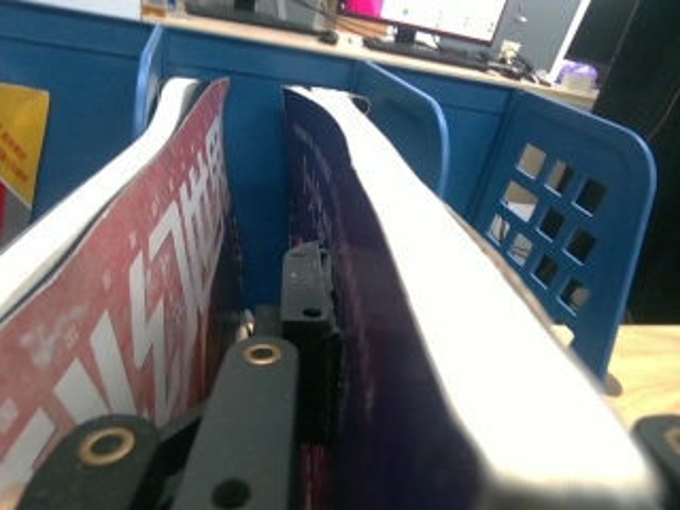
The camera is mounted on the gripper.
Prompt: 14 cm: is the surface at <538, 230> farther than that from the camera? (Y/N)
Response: Y

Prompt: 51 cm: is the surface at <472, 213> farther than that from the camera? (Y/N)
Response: N

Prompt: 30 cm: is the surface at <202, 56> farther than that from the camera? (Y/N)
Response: N

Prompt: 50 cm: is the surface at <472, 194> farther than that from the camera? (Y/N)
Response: N

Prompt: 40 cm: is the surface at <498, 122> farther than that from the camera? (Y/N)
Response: N

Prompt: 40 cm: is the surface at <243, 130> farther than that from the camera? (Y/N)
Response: N

